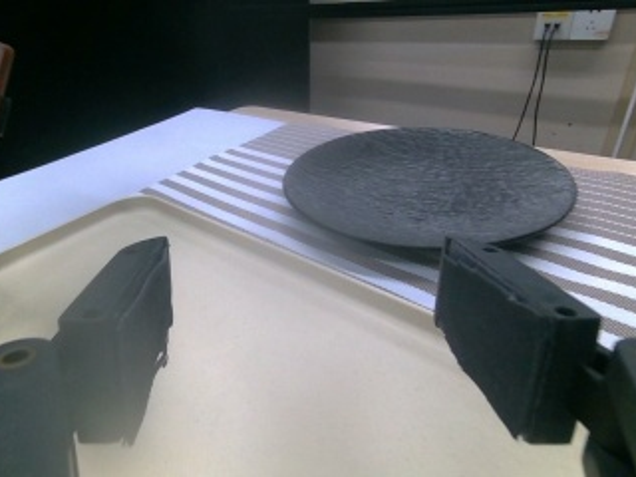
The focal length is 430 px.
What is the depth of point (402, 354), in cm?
21.0
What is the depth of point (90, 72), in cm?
83.4
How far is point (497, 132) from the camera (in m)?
1.37
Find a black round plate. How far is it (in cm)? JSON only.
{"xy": [404, 187], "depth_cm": 35.0}
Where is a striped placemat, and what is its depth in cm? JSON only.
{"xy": [613, 253], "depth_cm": 26.1}
